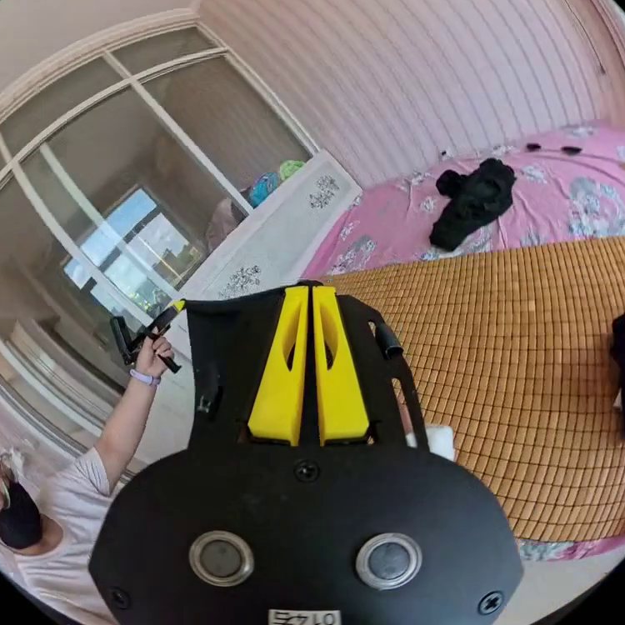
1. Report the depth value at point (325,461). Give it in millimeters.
50 mm
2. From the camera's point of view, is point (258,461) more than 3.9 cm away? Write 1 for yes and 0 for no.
1
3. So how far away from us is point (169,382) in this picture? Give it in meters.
1.192 m
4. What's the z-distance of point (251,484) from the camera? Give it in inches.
1.8 in
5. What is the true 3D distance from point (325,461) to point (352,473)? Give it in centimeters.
0.7 cm
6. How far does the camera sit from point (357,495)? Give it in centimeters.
4.3 cm
